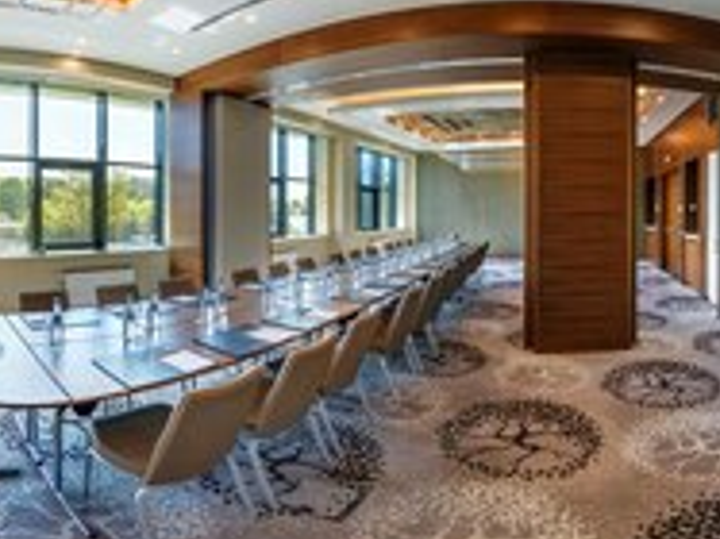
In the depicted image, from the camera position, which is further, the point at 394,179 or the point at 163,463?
the point at 394,179

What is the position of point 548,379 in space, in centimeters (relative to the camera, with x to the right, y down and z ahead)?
(130, 75, 676)

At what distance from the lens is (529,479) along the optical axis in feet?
14.6

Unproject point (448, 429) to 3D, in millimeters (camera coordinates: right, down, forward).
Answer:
(476, 866, 5341)

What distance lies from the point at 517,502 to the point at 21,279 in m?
6.95

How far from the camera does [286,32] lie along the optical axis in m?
8.57

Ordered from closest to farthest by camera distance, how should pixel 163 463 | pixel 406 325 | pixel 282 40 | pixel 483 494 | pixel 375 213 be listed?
pixel 163 463 → pixel 483 494 → pixel 406 325 → pixel 282 40 → pixel 375 213

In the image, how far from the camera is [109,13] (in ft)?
25.6

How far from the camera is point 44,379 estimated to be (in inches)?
157

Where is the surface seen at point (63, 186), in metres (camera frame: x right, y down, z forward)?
(-3.19, -0.90, 10.13)

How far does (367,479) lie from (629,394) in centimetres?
254

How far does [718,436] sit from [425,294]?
2603 mm

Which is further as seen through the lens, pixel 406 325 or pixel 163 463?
pixel 406 325

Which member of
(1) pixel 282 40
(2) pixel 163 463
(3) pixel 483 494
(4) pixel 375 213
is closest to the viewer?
(2) pixel 163 463

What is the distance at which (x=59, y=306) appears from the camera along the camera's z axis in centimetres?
546

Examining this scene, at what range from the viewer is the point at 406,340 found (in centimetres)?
696

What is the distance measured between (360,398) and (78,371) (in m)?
2.22

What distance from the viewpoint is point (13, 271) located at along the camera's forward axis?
964 cm

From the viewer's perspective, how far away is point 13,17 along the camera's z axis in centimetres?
796

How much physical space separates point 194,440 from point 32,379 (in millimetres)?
950

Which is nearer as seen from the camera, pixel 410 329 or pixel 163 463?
pixel 163 463

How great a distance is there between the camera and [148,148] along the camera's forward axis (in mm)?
10887

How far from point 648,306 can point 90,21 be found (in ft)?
22.2
